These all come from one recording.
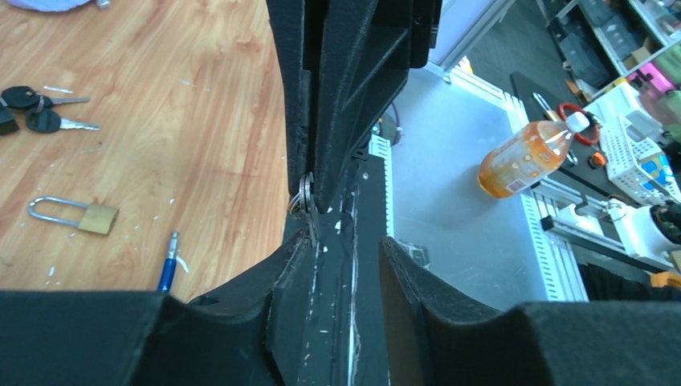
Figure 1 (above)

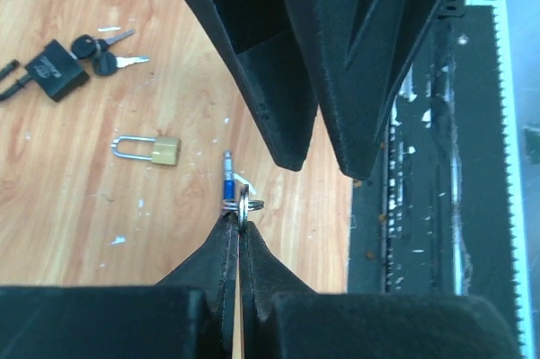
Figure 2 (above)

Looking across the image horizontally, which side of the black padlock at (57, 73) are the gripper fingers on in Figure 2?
Right
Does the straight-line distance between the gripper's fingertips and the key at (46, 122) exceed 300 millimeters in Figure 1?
Yes
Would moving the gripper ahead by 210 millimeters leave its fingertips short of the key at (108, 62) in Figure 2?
Yes
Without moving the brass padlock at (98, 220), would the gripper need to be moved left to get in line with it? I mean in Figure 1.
Yes
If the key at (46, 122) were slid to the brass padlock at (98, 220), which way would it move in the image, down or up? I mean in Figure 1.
Down
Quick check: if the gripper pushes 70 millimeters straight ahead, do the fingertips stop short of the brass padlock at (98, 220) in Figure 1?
Yes
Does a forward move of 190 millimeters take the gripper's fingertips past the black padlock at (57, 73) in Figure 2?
No
